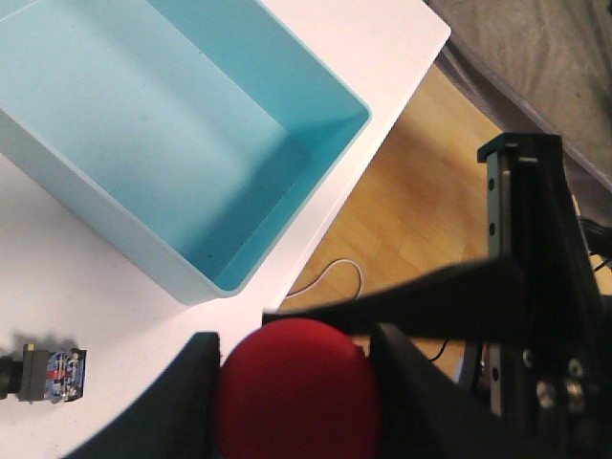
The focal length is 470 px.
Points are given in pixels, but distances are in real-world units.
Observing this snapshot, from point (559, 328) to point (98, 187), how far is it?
0.261m

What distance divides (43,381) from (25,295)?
7.2 cm

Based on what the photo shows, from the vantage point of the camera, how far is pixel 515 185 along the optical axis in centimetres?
16.5

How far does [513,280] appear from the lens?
15.1 cm

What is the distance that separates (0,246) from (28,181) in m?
0.056

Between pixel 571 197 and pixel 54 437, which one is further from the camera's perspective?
pixel 54 437

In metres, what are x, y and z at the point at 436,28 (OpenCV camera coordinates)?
(0.176, -0.244, 0.639)

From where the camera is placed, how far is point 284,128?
1.626 ft

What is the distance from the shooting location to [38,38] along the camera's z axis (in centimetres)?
41.5

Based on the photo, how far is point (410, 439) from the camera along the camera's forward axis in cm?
8.0

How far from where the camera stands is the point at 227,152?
0.466m

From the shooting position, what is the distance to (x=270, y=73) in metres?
0.445

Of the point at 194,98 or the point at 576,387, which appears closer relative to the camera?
the point at 576,387

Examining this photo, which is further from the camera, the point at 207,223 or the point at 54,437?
the point at 207,223

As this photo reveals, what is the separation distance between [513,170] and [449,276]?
45mm

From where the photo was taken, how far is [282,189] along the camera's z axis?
1.556 feet

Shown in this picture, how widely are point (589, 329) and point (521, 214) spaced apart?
0.137 ft

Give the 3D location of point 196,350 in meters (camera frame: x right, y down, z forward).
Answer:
(-0.022, 0.028, 0.094)

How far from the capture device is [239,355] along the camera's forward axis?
0.097 meters

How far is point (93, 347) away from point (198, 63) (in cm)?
28.6

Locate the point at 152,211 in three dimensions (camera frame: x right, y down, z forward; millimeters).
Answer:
(-135, 3, 411)

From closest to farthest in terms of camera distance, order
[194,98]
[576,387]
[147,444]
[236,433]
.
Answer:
[147,444], [236,433], [576,387], [194,98]

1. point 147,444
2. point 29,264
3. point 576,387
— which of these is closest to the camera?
point 147,444
